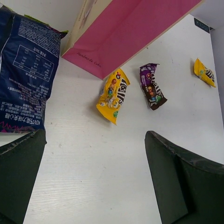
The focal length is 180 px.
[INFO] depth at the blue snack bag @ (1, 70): 9.7 inches
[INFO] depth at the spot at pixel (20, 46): 10.6 inches
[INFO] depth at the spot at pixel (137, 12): 10.1 inches
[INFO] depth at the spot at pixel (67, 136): 14.0 inches
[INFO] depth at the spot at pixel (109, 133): 16.3 inches
